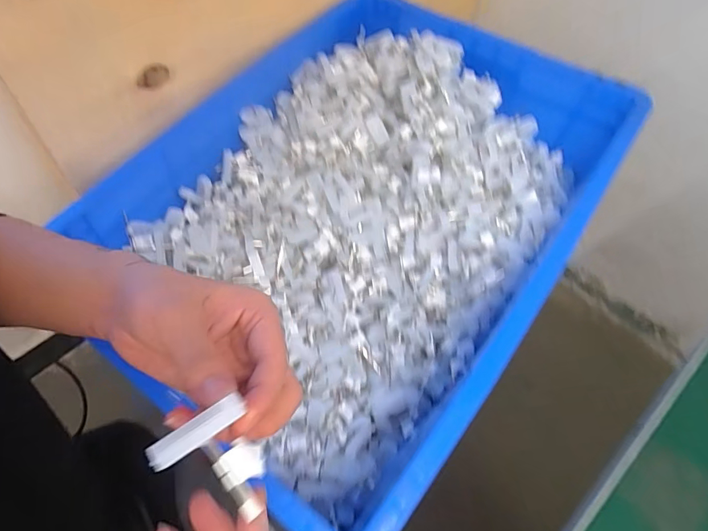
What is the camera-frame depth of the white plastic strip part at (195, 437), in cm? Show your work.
Edges: (149, 464), (244, 402)
Actual size across the view: about 4.7 cm
Size in the image = sqrt((244 - 149)^2 + (464 - 402)^2) = 113 px
Focal length: about 460 px
Distance = focal length * actual size / size in the image = 460 * 4.7 / 113 = 19.1 cm
